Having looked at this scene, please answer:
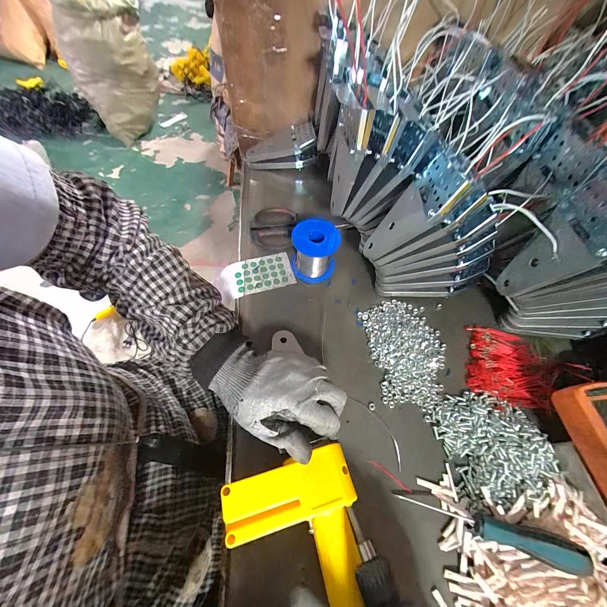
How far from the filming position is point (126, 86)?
1.86m

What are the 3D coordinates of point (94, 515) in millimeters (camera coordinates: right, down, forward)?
(-144, 146, 183)

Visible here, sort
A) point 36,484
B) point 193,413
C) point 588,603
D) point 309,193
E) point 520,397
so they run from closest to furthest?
point 36,484
point 588,603
point 520,397
point 193,413
point 309,193

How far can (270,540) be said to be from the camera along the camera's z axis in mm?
246

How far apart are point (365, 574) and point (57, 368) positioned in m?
0.26

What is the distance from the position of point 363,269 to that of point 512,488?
29.9 cm

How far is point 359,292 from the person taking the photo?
389mm

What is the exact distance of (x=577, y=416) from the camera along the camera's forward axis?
27.0cm

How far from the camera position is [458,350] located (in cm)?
36.2

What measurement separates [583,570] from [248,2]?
0.73 meters

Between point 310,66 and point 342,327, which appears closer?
point 342,327

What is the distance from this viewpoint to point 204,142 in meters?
2.07

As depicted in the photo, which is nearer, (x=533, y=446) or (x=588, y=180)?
(x=588, y=180)

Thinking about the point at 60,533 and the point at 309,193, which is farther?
the point at 309,193

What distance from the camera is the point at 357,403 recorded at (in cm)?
31.3

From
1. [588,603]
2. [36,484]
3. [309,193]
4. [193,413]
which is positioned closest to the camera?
[36,484]

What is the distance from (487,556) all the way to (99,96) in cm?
288.5

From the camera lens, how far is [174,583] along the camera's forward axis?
0.31 meters

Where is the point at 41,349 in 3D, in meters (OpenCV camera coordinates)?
(-0.168, 0.030, 0.171)

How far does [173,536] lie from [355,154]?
17.85 inches

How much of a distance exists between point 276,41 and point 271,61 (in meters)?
0.03

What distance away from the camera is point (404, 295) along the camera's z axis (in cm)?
38.0

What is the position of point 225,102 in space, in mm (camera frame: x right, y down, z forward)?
(-350, -902, 1192)
